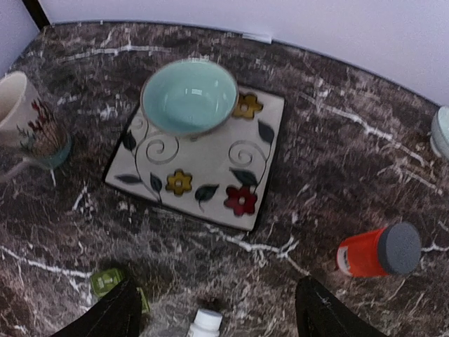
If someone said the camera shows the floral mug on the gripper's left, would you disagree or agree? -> agree
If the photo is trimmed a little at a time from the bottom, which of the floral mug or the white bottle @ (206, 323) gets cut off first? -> the white bottle
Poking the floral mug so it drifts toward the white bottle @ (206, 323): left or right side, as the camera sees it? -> left
